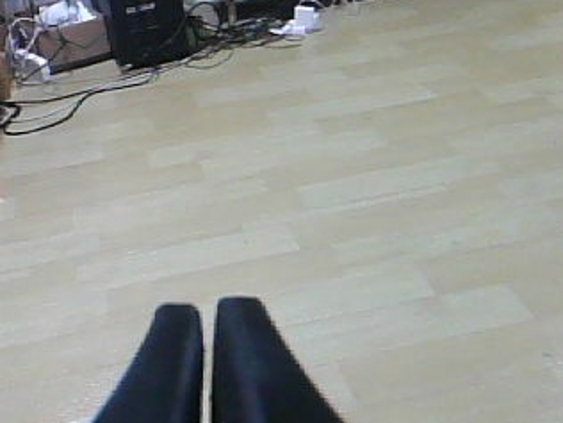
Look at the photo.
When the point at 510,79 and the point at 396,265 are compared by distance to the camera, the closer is the point at 396,265.
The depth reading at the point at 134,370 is 0.3 feet.
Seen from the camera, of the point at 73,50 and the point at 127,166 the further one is the point at 73,50.
